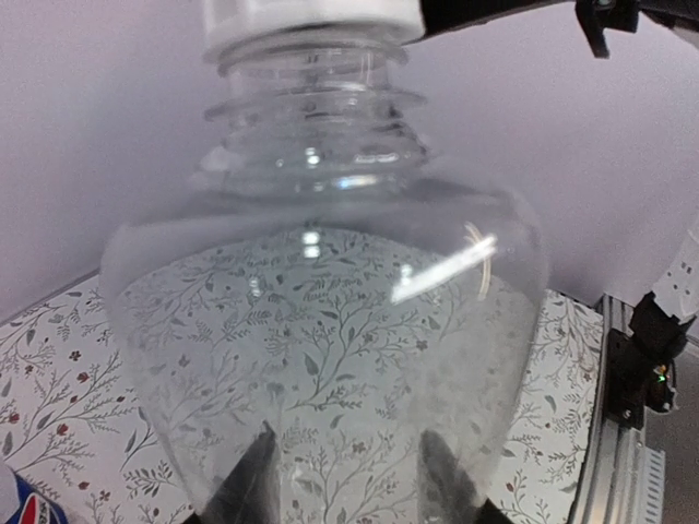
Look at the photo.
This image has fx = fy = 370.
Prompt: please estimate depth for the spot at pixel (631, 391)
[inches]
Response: The depth is 15.8 inches.

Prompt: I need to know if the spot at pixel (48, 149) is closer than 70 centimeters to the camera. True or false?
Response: true

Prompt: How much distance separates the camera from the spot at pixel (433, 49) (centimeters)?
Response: Estimated at 58.4 centimeters.

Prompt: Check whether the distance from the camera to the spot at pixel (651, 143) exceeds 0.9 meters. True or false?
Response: false

